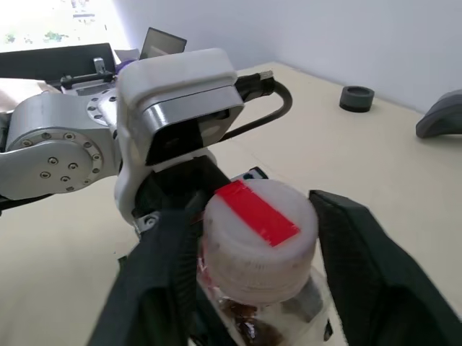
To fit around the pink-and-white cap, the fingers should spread 4 cm.
